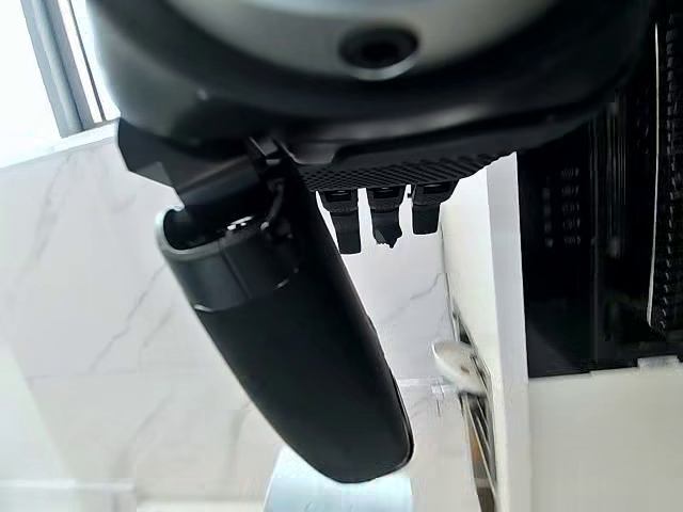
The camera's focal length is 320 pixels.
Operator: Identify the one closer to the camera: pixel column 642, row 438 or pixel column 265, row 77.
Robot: Pixel column 265, row 77
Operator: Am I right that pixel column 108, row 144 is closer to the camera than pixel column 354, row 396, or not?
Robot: No
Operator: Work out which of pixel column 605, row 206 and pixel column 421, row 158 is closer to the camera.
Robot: Pixel column 421, row 158
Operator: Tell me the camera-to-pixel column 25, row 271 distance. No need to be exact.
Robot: 1114 mm
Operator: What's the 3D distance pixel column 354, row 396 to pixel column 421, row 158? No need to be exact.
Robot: 50 mm
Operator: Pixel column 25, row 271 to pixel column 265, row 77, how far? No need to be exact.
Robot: 1527 mm
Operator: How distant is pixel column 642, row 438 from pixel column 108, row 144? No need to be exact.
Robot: 1438 mm
